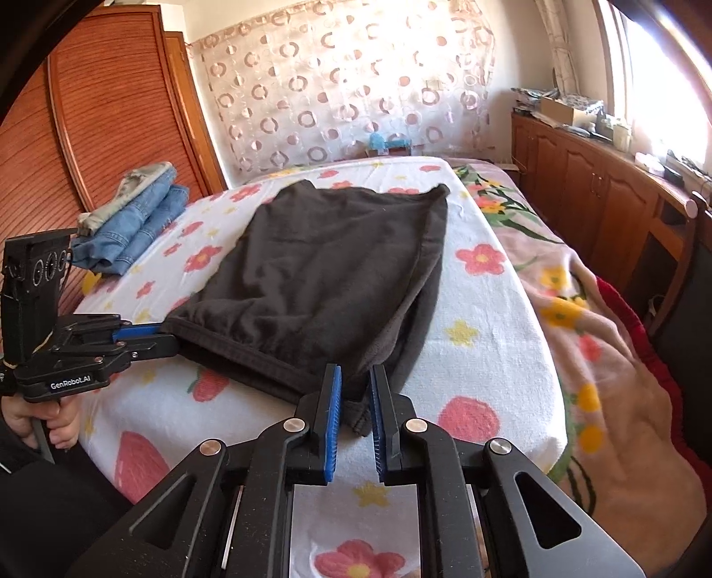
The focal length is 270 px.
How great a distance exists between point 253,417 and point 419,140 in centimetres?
209.2

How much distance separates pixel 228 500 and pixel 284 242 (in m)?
0.215

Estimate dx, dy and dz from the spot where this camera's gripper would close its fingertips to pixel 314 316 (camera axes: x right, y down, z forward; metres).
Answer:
(-0.026, -0.030, 0.040)

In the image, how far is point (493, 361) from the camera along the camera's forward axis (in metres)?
0.133

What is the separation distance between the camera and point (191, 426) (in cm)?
13.8

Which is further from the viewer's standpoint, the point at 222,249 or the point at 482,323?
the point at 222,249

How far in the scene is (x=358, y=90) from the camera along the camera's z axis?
1.556 meters

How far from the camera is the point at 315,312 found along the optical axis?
17.2 cm

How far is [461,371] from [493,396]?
0.021 meters

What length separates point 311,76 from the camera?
4.861ft

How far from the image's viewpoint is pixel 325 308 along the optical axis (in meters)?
0.171

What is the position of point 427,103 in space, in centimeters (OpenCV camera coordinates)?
(49.1, -139.8, 156.1)

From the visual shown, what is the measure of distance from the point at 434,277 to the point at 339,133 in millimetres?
2029

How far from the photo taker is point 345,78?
1496 mm

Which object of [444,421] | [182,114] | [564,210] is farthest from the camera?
[564,210]

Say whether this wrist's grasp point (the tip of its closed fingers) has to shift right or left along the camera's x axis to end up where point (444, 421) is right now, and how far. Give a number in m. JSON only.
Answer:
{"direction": "right", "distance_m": 0.039}

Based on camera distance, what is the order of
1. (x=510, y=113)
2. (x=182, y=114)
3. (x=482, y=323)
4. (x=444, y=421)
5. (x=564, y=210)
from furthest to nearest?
(x=510, y=113) > (x=564, y=210) > (x=182, y=114) > (x=482, y=323) > (x=444, y=421)

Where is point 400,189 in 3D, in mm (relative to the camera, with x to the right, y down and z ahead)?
(50, -131, 300)

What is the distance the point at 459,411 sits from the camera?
12.0 centimetres

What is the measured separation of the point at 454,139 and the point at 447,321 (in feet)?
6.720

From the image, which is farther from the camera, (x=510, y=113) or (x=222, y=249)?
(x=510, y=113)

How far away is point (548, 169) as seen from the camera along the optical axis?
1258mm

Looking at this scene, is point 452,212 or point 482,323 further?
point 452,212

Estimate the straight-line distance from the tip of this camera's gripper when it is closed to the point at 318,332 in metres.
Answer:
0.043

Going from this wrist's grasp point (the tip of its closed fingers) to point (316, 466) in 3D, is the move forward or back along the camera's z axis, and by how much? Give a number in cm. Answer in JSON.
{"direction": "back", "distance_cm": 6.2}

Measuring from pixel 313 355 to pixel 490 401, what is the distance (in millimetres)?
93

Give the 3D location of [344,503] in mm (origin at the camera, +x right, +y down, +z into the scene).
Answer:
(-5, 88, 106)
